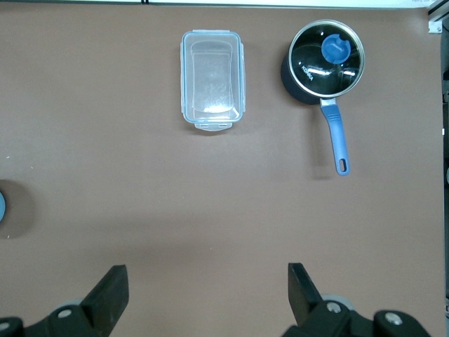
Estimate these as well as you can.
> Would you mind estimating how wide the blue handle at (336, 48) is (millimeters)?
62
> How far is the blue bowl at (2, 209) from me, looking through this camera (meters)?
0.612
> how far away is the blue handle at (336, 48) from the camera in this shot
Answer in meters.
0.593
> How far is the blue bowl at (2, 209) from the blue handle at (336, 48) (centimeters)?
83.2
